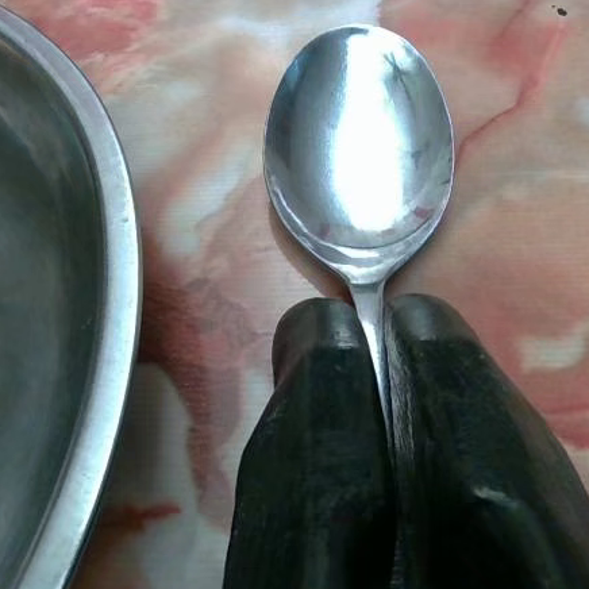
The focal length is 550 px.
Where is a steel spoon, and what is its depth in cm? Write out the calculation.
Location: (361, 137)
Endpoints: (272, 203), (424, 242)
Size in pixels = sqrt((424 - 272)^2 + (242 - 203)^2) = 157 px
True size ≈ 3.3 cm
Depth = focal length * true size / size in pixels = 550 * 3.3 / 157 = 11.6 cm
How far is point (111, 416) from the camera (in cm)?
6.8
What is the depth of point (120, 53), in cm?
14.7
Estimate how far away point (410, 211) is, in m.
0.115
